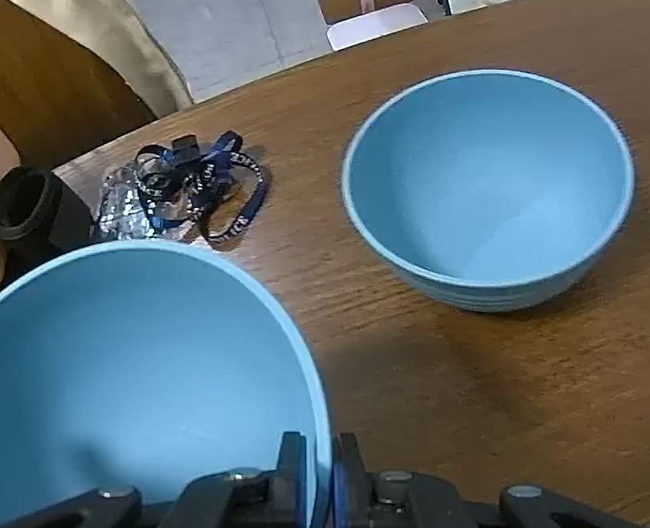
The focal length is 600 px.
Need to know if the surface at 590,66 is further from the camera than the surface at 243,482. (yes/no) Yes.
Need to know if the surface at 411,505 is further from the camera than the surface at 292,57. (yes/no) No.
Need to know if the surface at 87,309 is further from the camera than the surface at 644,459. (yes/no) No.
I want to know how far the surface at 93,218 is from the camera. A rough figure will do. Write numbers in words. Forty-five centimetres.
If you measured straight from the surface at 93,218 to the surface at 644,459 with a ruler, what would you get? A rough figure will do. Write numbers in words. Forty-two centimetres.
Straight-line distance, the surface at 292,57 to the surface at 590,66? A rough figure will do. Write numbers in words. One hundred fifty-two centimetres.
